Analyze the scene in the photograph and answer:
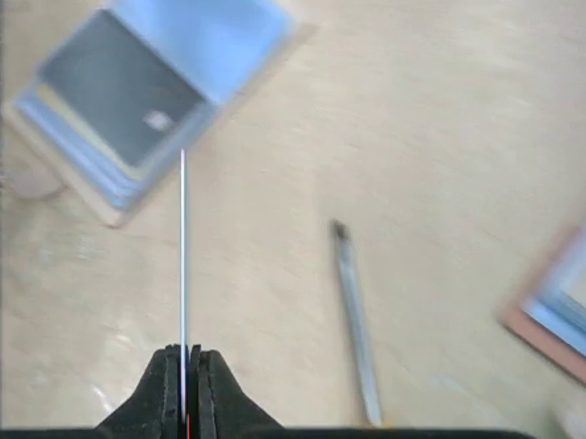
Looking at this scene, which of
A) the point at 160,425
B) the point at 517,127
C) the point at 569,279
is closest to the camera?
the point at 160,425

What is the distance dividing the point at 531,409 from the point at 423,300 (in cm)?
6.7

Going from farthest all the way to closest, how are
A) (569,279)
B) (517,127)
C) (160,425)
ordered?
1. (517,127)
2. (569,279)
3. (160,425)

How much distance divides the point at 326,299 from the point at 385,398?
55mm

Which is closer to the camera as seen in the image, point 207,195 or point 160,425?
point 160,425

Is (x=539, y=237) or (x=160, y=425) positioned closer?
(x=160, y=425)

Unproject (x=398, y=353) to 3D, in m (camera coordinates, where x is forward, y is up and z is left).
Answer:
(0.288, -0.065, -0.050)

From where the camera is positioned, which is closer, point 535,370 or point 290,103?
point 535,370

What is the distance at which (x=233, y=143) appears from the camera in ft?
1.02

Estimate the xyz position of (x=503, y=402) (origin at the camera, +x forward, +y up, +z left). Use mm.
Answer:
(282, -85, -96)

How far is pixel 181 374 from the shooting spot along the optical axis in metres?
0.11

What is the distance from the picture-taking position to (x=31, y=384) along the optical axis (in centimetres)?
29.5

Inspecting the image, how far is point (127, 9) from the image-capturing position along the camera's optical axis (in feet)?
1.05

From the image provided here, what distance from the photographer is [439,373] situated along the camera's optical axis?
0.29m

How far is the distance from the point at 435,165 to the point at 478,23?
7.8cm

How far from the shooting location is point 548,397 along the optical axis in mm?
282

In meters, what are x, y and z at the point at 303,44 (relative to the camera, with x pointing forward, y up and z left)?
(0.318, 0.095, -0.004)

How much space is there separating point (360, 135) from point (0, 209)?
207 millimetres

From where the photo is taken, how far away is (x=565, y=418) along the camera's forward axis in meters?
0.28

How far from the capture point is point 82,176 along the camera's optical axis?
30.8 centimetres

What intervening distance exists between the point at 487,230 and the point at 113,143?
0.20 meters

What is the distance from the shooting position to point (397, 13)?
31.8cm

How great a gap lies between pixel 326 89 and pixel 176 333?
15.2cm
